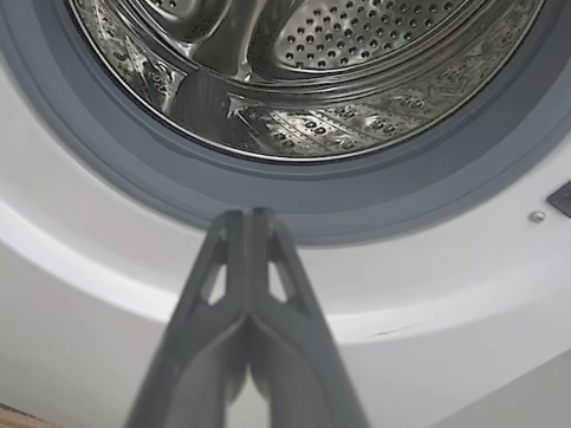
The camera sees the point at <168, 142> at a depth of 0.412 meters.
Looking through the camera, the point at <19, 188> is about 0.376 meters away.
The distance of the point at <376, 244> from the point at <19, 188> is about 0.240 meters.
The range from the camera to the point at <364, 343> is 0.423 meters.
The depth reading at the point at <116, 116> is 0.377 meters.
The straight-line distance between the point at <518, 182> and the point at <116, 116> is 0.257 meters.
